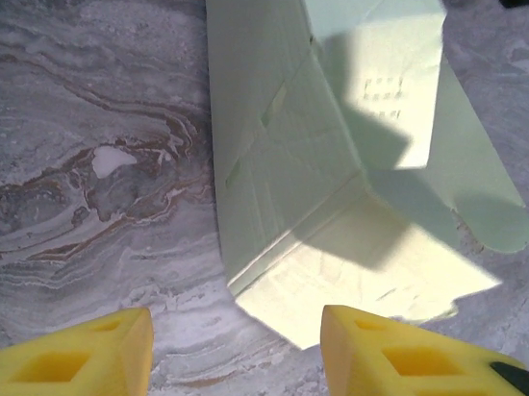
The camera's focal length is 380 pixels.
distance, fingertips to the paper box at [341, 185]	4.4 cm
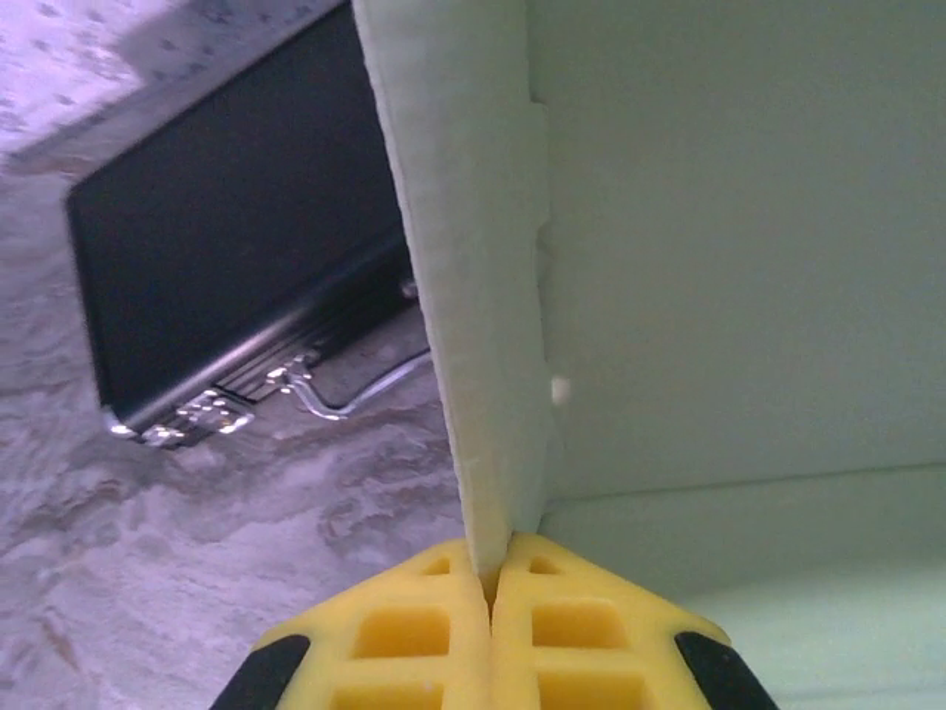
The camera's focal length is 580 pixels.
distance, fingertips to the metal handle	25.7 cm
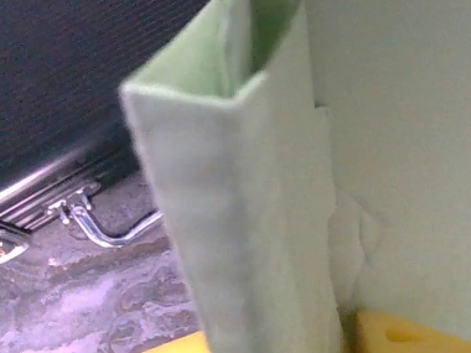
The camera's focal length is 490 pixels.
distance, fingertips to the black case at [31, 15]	29.2 cm
